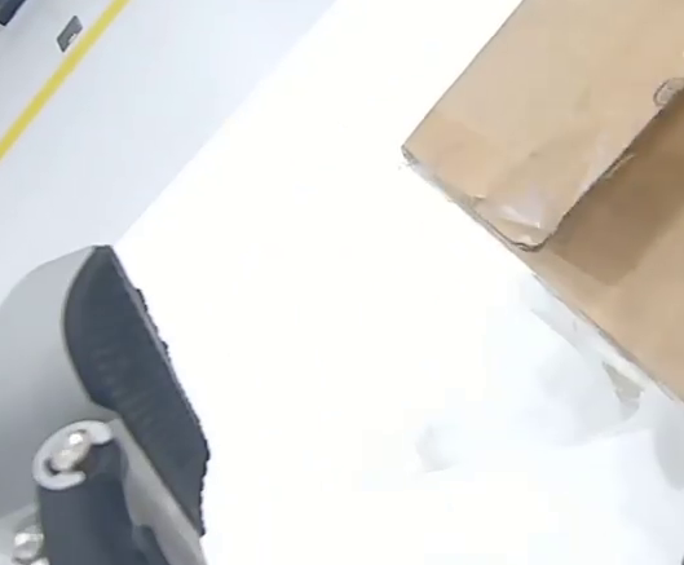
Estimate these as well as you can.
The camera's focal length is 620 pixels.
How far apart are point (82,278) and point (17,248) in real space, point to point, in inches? Around 85.5 in.
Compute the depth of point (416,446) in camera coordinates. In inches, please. About 15.8 in.
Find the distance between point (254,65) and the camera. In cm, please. The camera is 165.0 cm from point (254,65).
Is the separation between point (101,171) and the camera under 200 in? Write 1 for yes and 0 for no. 1
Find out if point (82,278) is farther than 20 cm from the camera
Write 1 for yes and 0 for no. 0
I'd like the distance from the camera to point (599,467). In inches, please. Roughly 13.0 in.
